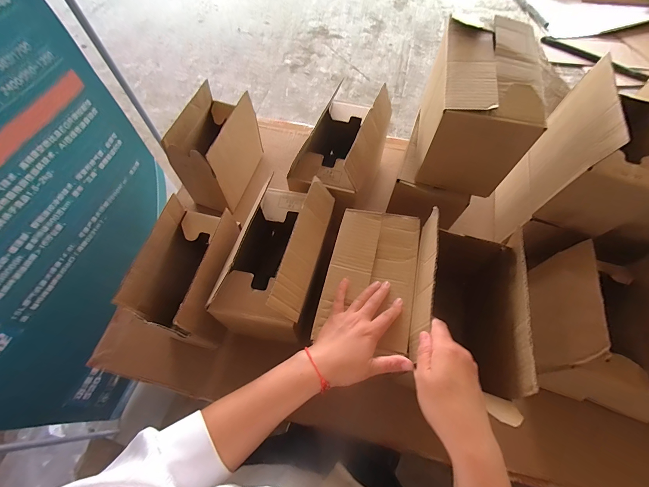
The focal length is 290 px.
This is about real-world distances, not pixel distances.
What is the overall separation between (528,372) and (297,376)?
26.0cm

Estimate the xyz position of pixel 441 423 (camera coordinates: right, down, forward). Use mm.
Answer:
(109, 169, 275)

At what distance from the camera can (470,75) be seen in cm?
41.8

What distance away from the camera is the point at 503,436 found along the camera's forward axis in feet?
1.60

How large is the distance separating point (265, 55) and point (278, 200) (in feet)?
7.68

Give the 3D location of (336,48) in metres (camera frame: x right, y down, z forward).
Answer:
(0.101, -1.607, 2.418)

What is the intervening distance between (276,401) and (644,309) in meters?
0.54

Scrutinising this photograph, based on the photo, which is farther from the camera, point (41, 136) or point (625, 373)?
point (41, 136)

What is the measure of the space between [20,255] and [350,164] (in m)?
0.75

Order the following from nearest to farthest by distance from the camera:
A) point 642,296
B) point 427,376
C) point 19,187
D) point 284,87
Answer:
point 427,376
point 642,296
point 19,187
point 284,87

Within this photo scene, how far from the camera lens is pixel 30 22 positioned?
554mm

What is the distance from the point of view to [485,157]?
0.45 metres

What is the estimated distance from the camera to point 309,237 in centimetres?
44.6

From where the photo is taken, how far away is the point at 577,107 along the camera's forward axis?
1.579 feet

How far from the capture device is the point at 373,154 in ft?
1.96

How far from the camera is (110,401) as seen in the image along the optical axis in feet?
3.49

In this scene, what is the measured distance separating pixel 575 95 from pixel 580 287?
0.32m

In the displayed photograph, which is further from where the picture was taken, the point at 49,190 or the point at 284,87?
the point at 284,87

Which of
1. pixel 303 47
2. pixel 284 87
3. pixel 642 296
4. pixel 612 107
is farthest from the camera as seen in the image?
pixel 303 47

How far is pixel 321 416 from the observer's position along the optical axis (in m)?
0.55

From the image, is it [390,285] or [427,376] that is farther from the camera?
[390,285]

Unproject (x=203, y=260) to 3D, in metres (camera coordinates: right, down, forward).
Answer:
(-0.176, 0.025, 0.427)

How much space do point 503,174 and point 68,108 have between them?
908mm
